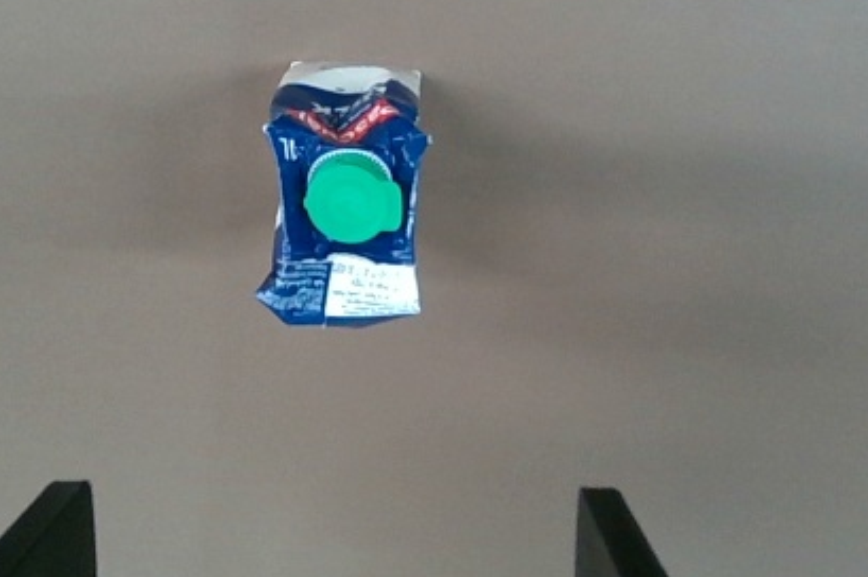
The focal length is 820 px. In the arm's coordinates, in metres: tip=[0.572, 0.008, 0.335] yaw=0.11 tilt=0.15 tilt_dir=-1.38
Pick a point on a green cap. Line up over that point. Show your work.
Green cap: at (353, 200)
Spot straight below the gripper: (360, 270)
Error right in the picture ≈ -0.002 m
Error up in the picture ≈ 0.028 m
Picture right, in the arm's axes = (cos(yaw), sin(yaw)) = (cos(0.11), sin(0.11)) = (0.994, 0.110)
Picture up, in the arm's axes = (-sin(yaw), cos(yaw)) = (-0.110, 0.994)
Move = error right · picture right + error up · picture up = -0.002 · (0.994, 0.110) + 0.028 · (-0.110, 0.994) = (-0.005, 0.028) m
Goal = tip + move = (0.572, 0.008) + (-0.005, 0.028) = (0.567, 0.036) m
Length of the move = √((-0.005)² + 0.028²) = 0.028 m
Lined up before moving (within 0.02 m)? 0.028 ≥ 0.02, so no
